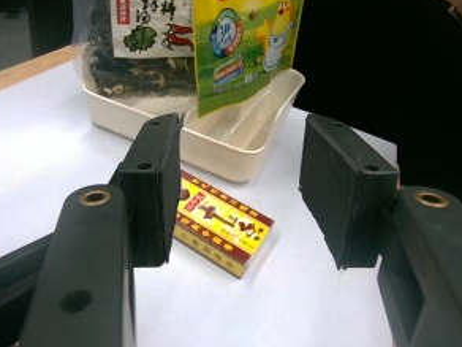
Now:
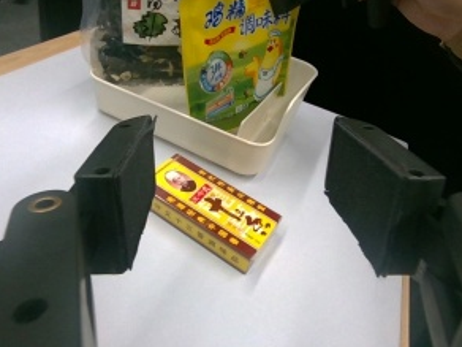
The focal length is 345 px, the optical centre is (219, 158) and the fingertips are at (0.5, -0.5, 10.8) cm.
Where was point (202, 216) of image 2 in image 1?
[196, 224]
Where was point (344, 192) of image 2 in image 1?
[313, 188]
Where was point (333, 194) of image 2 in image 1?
[305, 190]
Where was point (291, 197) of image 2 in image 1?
[283, 201]
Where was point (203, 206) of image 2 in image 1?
[197, 214]
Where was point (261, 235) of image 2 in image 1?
[255, 240]
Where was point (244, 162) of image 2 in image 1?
[236, 169]
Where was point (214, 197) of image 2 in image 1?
[207, 204]
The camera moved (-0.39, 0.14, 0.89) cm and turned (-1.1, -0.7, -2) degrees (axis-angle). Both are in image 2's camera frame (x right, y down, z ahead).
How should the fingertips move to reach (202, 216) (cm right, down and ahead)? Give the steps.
Same point in image 1: (196, 224)
Lens distortion: small
Corrected for the turn = (196, 224) rotated by (1.1, 0.7, 2) degrees = (198, 216)
Shift in x = 198 - 202 = -4 px, too small to triangulate
Estimated depth ≈ 28.9 cm
Right of the camera = (x - centre x) * depth / focal length = (202 - 219) * 28.9 / 345 = -1.4 cm
Down from the camera = (y - centre y) * depth / focal length = (216 - 158) * 28.9 / 345 = 4.9 cm
Offset = (right, down, depth) - fingertips = (-1.4, 4.9, 28.9) - (0.5, -0.5, 10.8) = (-1.9, 5.4, 18.1) cm
Between the fingers? no
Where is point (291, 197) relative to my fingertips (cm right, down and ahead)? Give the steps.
Same point in image 1: (283, 201)
Lens distortion: small
Corrected for the turn = (283, 201) rotated by (1.1, 0.7, 2) degrees = (286, 197)
Shift in x = 286 - 291 = -5 px, too small to triangulate
Estimated depth ≈ 36.3 cm
Right of the camera = (x - centre x) * depth / focal length = (291 - 219) * 36.3 / 345 = 7.6 cm
Down from the camera = (y - centre y) * depth / focal length = (197 - 158) * 36.3 / 345 = 4.1 cm
Offset = (right, down, depth) - fingertips = (7.6, 4.1, 36.3) - (0.5, -0.5, 10.8) = (7.1, 4.6, 25.5) cm
Between the fingers? no
